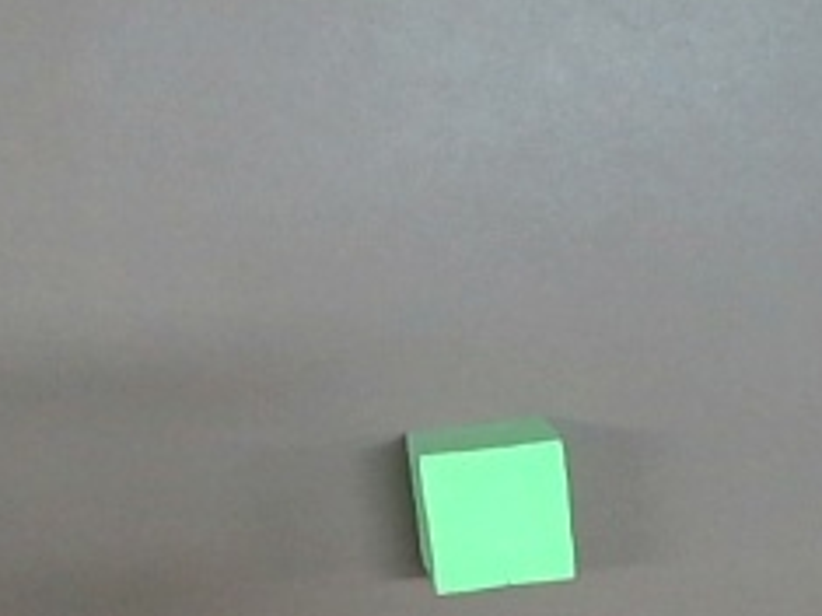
Width of the green cube seen at column 484, row 481 please. (Unit: centimetres)
6.1cm.
Estimate how far from the lens the green cube seen at column 484, row 481 is. (Unit: centimetres)
55.2cm.
